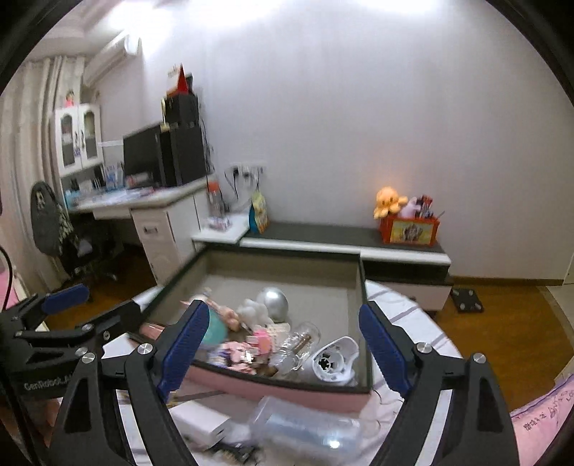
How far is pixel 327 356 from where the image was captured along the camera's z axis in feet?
0.624

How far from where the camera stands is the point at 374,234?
3.928 ft

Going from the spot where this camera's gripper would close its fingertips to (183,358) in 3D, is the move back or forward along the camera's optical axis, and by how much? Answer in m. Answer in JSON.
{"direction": "back", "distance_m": 0.053}

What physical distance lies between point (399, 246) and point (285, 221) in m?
0.715

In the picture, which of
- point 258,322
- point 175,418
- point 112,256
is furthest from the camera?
point 112,256

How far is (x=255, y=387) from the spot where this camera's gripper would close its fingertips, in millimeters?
103

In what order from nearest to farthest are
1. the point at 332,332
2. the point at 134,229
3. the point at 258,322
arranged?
the point at 258,322
the point at 332,332
the point at 134,229

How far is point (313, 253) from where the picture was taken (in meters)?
0.352

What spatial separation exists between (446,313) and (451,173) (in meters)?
0.856

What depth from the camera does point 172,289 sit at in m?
0.291

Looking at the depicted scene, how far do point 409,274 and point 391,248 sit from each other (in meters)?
0.165

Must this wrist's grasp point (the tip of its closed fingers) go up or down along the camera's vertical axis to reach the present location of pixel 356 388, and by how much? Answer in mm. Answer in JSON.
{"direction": "down", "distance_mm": 81}

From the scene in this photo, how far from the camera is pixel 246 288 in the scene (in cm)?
35.6

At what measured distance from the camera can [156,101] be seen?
121.6 cm

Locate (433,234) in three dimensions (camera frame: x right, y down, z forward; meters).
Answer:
(0.822, -0.062, 1.001)

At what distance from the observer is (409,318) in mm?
265

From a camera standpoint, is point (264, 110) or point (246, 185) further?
point (246, 185)

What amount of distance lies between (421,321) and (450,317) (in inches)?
45.78

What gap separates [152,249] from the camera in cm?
111.2

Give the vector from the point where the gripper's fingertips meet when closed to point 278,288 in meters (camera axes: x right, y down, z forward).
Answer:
(-0.007, 0.031, 0.222)

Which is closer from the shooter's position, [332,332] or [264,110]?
[332,332]

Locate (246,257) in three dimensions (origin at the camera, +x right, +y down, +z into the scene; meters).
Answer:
(-0.061, 0.021, 0.376)

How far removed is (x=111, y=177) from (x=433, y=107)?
2.599 metres

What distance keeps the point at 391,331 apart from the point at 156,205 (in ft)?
3.723

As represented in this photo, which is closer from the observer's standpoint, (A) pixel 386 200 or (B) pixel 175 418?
(B) pixel 175 418

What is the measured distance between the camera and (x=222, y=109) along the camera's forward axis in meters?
1.163

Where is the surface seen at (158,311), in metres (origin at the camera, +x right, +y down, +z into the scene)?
(-0.168, 0.089, 0.257)
